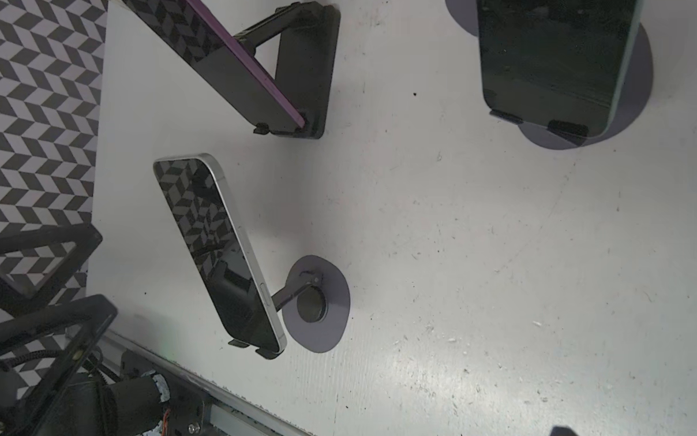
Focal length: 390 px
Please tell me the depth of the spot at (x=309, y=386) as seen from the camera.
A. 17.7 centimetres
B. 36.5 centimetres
B. 36.5 centimetres
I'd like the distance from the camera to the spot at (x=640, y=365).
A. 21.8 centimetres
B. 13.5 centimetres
A. 21.8 centimetres
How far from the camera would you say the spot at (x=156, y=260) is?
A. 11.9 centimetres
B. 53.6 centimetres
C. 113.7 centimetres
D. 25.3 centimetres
B. 53.6 centimetres
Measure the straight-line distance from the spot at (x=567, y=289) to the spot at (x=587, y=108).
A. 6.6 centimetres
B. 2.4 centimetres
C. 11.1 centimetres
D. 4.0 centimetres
C. 11.1 centimetres
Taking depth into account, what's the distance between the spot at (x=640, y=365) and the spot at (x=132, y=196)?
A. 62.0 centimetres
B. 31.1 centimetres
A. 62.0 centimetres
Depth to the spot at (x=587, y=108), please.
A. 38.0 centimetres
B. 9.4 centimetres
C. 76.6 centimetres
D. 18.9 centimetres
D. 18.9 centimetres
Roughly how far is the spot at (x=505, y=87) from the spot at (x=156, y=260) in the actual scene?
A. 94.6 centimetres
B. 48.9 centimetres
B. 48.9 centimetres
